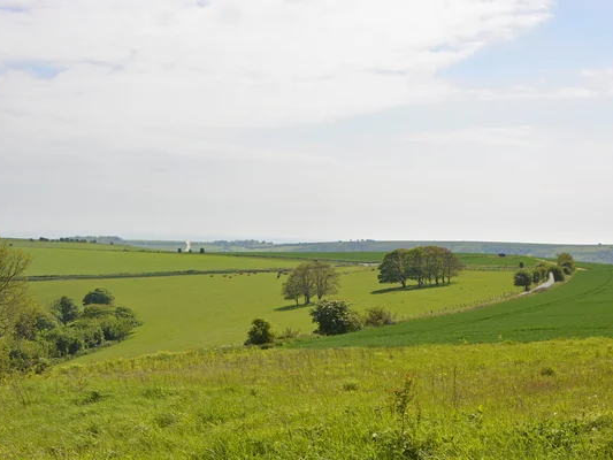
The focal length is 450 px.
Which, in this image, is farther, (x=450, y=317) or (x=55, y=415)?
(x=450, y=317)

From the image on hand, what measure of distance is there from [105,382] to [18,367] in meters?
20.1

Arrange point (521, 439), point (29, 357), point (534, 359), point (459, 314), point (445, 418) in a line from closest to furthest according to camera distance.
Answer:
point (521, 439) < point (445, 418) < point (534, 359) < point (29, 357) < point (459, 314)

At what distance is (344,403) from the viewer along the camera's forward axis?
10.1m

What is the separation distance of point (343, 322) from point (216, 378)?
39.5 meters

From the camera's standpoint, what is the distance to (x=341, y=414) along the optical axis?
8409mm

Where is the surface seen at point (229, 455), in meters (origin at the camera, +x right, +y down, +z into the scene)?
(-1.21, 3.55, 7.07)

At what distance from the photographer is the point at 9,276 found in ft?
125

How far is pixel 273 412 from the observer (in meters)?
9.72

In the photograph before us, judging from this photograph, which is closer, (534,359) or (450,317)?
(534,359)

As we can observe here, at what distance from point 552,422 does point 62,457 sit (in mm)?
8491

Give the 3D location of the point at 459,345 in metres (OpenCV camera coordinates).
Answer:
(9.85, 7.47, 29.46)

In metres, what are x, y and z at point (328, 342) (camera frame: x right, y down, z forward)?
(2.00, 10.34, 41.72)

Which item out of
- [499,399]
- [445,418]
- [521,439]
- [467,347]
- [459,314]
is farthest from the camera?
[459,314]

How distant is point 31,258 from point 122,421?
34909 millimetres

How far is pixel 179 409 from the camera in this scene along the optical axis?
443 inches

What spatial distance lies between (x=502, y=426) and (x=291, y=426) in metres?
3.54

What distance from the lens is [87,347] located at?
258ft

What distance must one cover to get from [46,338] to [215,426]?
78.0 m

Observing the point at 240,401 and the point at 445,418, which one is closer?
the point at 445,418

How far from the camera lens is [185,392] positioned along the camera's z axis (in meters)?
13.2

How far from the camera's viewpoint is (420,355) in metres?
23.2

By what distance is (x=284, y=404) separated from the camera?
36.0 feet
